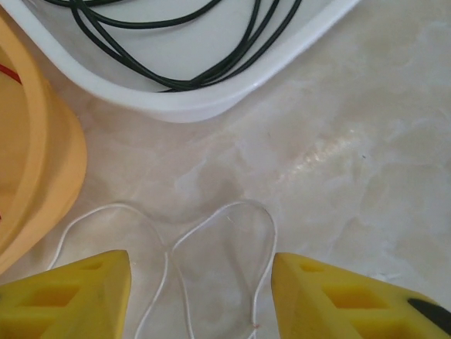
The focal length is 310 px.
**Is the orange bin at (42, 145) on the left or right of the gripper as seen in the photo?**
left

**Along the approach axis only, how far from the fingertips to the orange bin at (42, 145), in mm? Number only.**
13

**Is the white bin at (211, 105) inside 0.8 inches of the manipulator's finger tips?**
No.

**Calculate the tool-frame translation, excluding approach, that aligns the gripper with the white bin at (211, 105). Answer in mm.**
right 3, up 45

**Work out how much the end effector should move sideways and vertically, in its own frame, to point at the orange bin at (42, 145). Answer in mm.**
left 48, up 35

